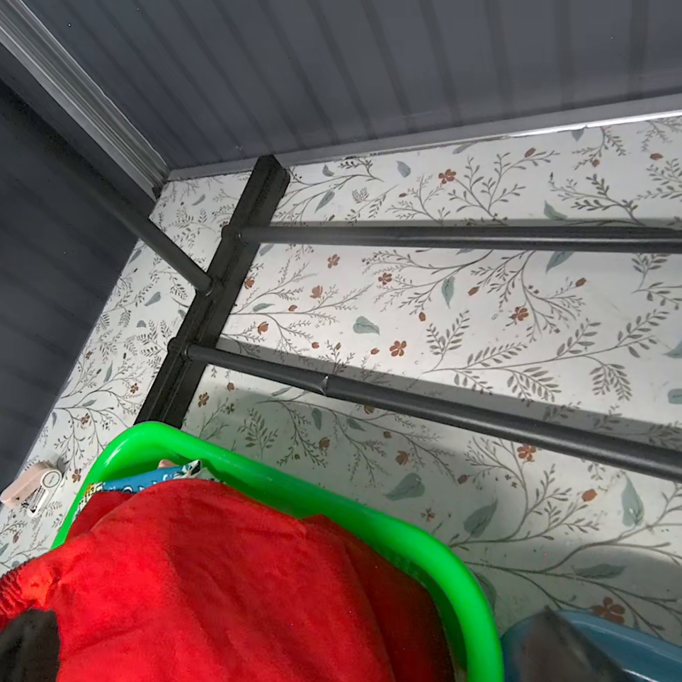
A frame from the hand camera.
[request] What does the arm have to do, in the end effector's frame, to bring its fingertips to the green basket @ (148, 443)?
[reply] Left 138 mm / down 166 mm / forward 299 mm.
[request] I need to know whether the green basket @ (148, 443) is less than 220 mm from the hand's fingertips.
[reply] No.
